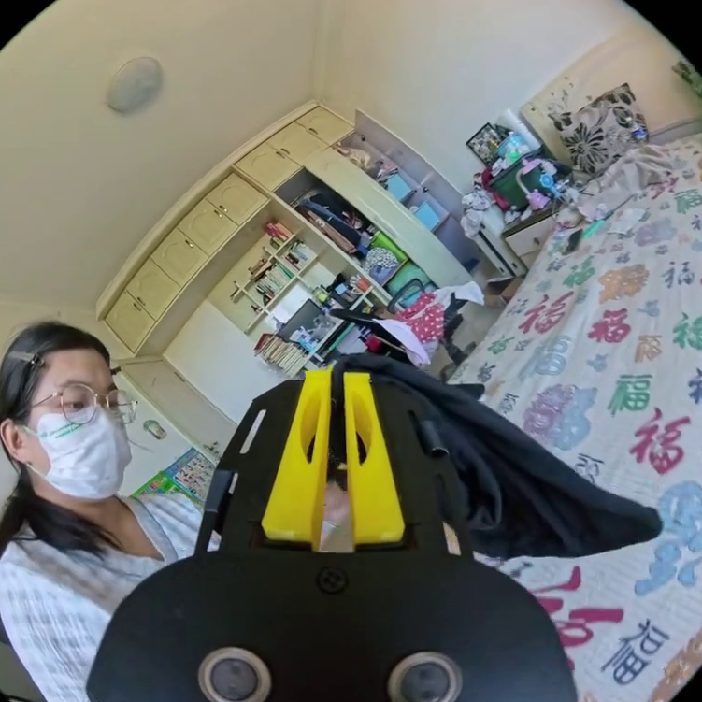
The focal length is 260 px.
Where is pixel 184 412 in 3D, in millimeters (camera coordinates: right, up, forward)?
(-1612, -569, 2179)

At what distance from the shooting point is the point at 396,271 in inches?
99.57

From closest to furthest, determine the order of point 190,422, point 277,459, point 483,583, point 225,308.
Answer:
point 483,583, point 277,459, point 190,422, point 225,308

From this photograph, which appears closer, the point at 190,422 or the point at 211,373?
the point at 190,422

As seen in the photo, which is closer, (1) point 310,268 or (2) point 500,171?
(2) point 500,171

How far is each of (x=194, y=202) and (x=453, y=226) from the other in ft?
9.02

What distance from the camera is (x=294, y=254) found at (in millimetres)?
2756

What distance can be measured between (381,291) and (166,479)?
2.29m

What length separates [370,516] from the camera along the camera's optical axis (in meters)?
0.06

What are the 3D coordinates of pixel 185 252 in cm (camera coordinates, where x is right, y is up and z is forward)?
(-159.2, 100.0, 217.7)

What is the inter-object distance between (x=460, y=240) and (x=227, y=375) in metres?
3.08

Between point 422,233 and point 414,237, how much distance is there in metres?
0.12

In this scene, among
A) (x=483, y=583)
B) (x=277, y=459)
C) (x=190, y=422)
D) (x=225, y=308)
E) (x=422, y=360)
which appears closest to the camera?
(x=483, y=583)

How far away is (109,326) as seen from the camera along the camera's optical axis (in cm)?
204.2

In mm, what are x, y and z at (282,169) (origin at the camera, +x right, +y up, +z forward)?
(-638, 1807, 2221)

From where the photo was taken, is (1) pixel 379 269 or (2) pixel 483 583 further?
(1) pixel 379 269

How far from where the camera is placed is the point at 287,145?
221.5 cm

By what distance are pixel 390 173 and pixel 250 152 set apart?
1489 millimetres

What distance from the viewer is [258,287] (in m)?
2.75

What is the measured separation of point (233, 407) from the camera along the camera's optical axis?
9.234ft

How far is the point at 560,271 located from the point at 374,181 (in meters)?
2.17

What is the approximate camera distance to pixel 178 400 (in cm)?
227.4

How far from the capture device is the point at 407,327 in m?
1.41
